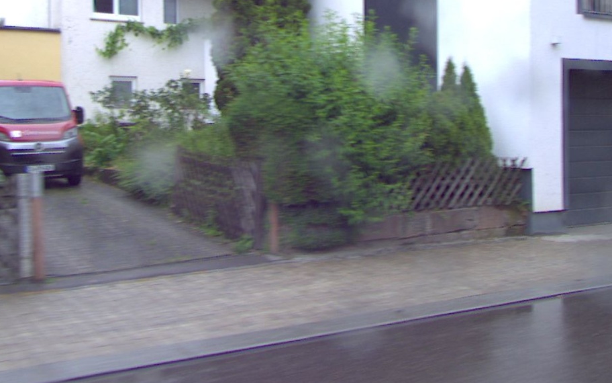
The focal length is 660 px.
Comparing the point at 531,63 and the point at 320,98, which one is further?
the point at 531,63

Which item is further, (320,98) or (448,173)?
(448,173)

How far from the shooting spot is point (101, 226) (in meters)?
8.79

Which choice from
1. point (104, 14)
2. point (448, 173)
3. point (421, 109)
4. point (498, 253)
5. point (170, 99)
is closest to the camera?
point (498, 253)

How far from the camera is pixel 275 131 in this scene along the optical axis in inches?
304

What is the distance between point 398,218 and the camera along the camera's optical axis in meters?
9.07

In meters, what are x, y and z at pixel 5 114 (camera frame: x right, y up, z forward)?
(-5.70, 1.37, 11.87)

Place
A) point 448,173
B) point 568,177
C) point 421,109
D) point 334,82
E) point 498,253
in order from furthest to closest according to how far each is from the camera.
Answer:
point 568,177 → point 448,173 → point 421,109 → point 498,253 → point 334,82

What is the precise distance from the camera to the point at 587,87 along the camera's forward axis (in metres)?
11.5

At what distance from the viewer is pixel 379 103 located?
828 cm

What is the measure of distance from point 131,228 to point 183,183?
168 cm

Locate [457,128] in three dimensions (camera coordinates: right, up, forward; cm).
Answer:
(208, 85, 948)

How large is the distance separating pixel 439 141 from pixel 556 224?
2.70 m

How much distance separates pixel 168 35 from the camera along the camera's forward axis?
71.0 feet

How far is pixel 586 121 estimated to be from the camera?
37.9 feet

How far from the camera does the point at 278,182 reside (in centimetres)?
785

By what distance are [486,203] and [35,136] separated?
8.03 metres

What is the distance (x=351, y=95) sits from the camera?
8.04 m

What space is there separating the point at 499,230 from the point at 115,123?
9825 mm

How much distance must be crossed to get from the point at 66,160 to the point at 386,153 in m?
6.64

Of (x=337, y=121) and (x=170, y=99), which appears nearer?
(x=337, y=121)

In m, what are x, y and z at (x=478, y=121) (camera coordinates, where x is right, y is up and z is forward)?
(2.49, 1.01, 10.02)

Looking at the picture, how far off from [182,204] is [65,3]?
1253cm
